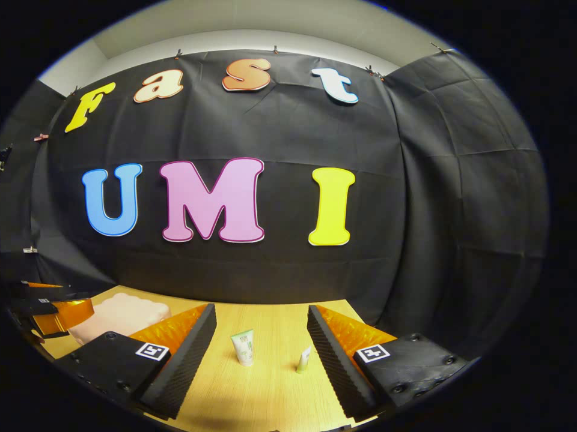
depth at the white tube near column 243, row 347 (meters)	0.328
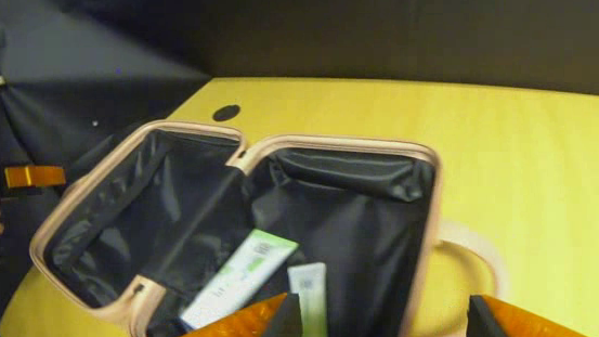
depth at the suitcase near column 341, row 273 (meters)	0.316
